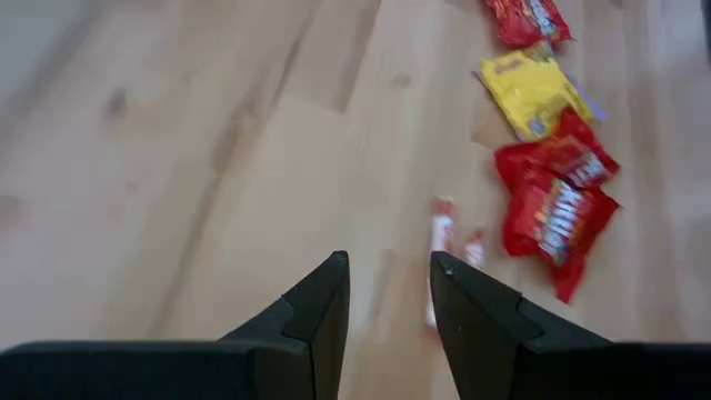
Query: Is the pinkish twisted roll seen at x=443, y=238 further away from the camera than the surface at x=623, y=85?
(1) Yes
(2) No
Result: 2
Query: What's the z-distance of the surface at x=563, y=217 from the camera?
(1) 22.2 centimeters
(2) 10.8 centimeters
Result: 1
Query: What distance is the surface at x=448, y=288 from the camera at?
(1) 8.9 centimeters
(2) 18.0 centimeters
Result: 1
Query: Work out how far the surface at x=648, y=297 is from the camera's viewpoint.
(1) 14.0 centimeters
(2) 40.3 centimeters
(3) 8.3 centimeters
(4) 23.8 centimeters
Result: 4
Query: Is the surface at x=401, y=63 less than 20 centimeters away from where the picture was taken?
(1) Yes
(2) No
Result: 2
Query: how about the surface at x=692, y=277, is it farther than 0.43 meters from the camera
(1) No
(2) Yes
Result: 1
